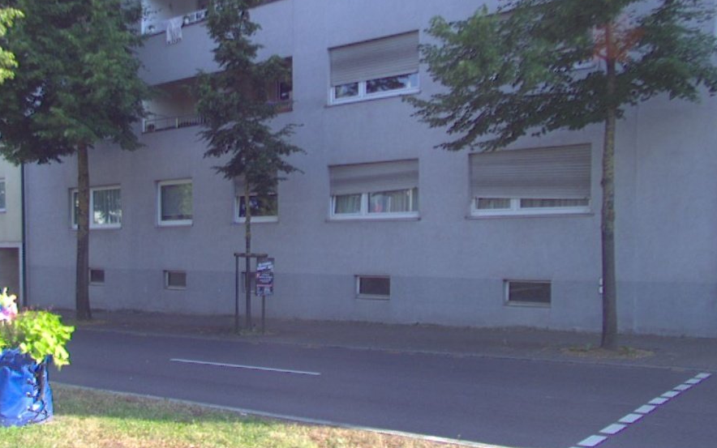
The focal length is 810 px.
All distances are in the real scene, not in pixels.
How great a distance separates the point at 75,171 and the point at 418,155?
12401 mm

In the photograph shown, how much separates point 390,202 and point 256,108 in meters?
3.80

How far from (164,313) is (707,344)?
13922 mm

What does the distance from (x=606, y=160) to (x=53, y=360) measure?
12.2m

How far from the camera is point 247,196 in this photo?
21.4 meters

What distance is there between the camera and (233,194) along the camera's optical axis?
21.5 meters

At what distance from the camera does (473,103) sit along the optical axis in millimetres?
14722

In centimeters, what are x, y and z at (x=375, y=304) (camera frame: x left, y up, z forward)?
(-35, -180, 1895)

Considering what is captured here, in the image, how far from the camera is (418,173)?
1848 cm

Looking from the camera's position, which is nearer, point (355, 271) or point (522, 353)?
point (522, 353)

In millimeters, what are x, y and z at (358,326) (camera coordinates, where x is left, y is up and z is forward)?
(20, -2309, 18877)

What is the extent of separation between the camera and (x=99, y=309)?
24.5 m

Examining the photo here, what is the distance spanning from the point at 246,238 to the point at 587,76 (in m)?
9.84

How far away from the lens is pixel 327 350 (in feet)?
50.3

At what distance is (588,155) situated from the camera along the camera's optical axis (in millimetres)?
16584

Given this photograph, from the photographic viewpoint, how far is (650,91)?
13998 mm

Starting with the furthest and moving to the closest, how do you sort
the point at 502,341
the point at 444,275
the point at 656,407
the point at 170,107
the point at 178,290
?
1. the point at 170,107
2. the point at 178,290
3. the point at 444,275
4. the point at 502,341
5. the point at 656,407

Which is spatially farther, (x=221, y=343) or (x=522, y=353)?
(x=221, y=343)

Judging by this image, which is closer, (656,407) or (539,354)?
(656,407)

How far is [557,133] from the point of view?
1668cm

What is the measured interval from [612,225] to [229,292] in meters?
9.79

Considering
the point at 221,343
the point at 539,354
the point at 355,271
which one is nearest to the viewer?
the point at 539,354

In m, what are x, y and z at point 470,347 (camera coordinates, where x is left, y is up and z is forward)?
(-1.97, -2.17, 15.11)
